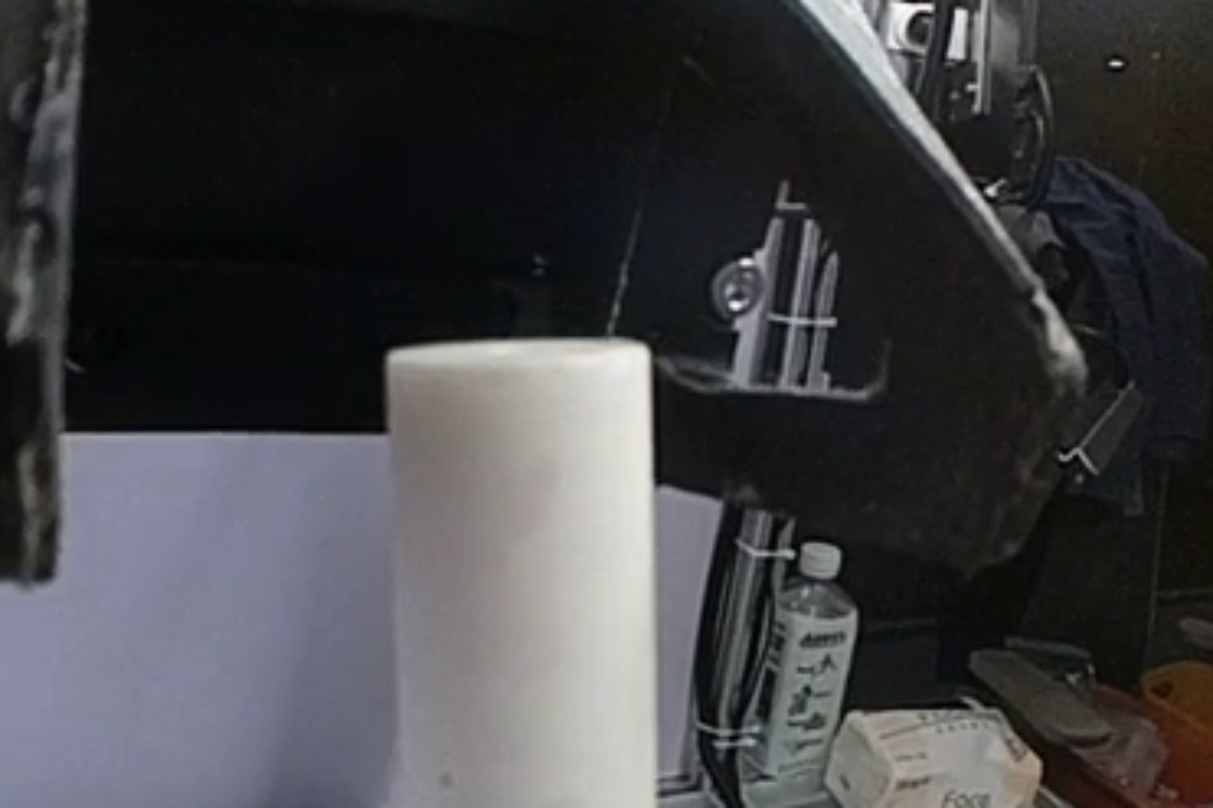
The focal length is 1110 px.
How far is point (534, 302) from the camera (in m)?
0.13
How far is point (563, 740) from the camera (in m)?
0.06
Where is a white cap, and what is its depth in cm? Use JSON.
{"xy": [521, 436], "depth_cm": 5.7}
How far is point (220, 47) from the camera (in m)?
0.11
